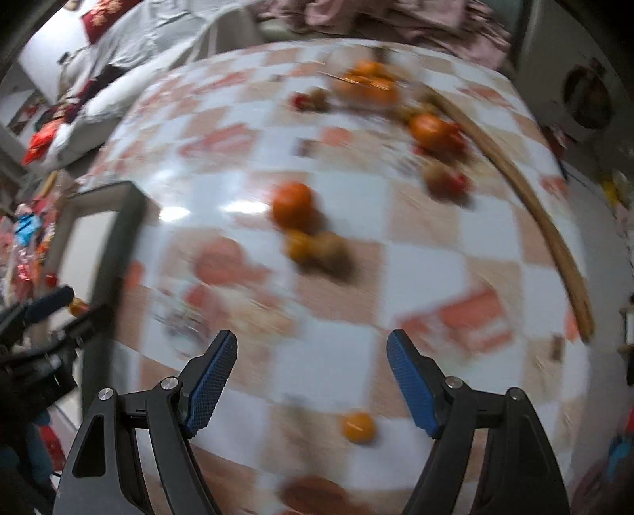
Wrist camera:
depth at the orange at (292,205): 16.4 cm
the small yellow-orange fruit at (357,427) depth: 12.7 cm
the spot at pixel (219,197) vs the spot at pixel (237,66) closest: The spot at pixel (219,197)
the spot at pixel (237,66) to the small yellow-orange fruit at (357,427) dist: 52.9 cm
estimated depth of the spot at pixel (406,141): 20.6 cm
